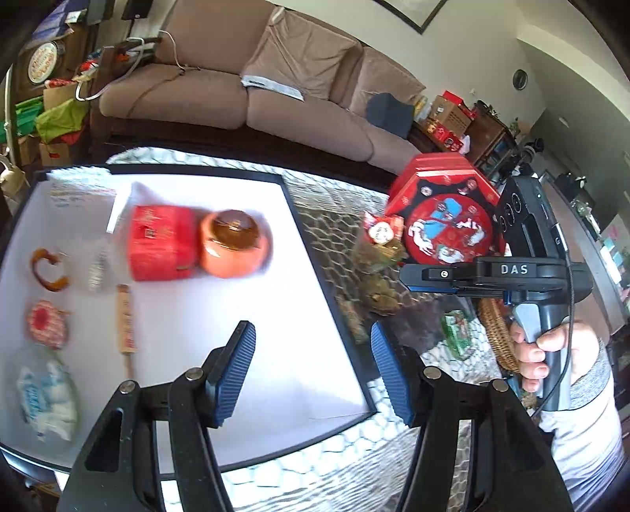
- Given the wicker basket near (498,335) and the red box near (162,244), return the one farther from the camera. Reply in plain English.
- The wicker basket is farther.
- Given the thin paper-wrapped stick near (125,321) and the point at (434,87), return the one farther from the camera. Reply in plain English.
- The point at (434,87) is farther.
- Given the large red hexagonal tin near (445,213) and the beige sofa near (244,91), return the one farther from the camera. Reply in plain English.
- The beige sofa is farther.
- Given the black-rimmed white tray near (323,293) and the orange pot near (234,244), return the one farther from the camera. Reply in plain English.
- The orange pot is farther.
- Given the point at (245,236) and the point at (266,260), return the one farther from the camera. Reply in plain English.
- The point at (266,260) is farther.
- Given the point at (118,344) and the point at (378,379), return the one farther from the camera. Reply in plain English.
- The point at (378,379) is farther.
- The point at (351,293) or the point at (392,171), which one's closer? Reply in plain English.
- That would be the point at (351,293).
